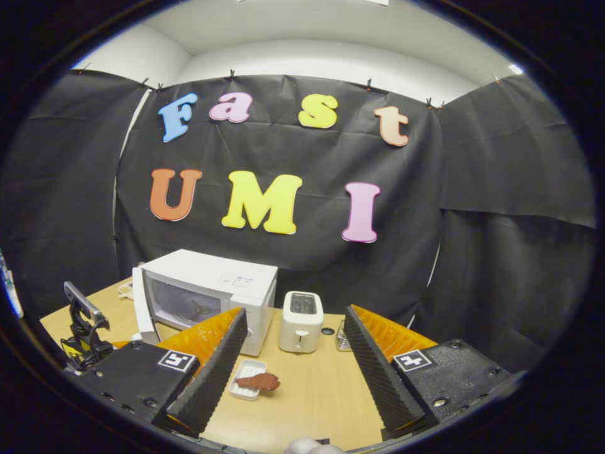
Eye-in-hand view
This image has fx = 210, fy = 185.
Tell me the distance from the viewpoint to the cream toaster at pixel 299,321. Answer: 0.509 m
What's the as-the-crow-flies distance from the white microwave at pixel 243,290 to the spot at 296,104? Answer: 0.996 m
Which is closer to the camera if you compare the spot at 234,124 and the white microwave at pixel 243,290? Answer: The white microwave at pixel 243,290
